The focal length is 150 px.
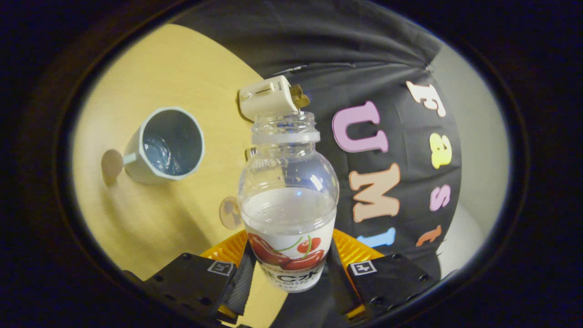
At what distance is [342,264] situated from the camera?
7.8cm

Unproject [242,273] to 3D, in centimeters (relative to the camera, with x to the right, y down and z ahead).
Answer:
(-3.3, 7.4, 6.7)

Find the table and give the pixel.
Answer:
(182, 77)

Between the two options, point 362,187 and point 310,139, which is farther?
point 362,187

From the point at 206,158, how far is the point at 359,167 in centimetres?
72.9

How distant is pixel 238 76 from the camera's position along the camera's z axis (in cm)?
45.3

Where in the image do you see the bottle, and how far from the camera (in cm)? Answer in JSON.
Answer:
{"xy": [288, 201], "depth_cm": 8.3}

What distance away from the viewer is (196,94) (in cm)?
25.6

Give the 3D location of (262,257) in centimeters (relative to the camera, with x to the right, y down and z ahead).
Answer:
(-2.5, 7.7, 9.3)

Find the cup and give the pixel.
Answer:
(164,145)

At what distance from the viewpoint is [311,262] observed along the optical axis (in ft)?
0.297

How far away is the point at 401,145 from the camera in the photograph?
2.324 feet

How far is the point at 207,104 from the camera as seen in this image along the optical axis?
0.302 metres

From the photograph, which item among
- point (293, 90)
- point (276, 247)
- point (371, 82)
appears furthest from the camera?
point (371, 82)

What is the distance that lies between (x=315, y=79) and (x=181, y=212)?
1.008m

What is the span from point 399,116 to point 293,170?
961 millimetres

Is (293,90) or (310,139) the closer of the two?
(310,139)

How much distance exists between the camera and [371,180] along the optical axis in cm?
76.0

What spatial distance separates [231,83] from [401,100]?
3.163 feet

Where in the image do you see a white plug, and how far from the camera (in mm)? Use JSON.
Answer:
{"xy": [268, 97], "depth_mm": 370}

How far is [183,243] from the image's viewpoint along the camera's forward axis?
6.83 inches
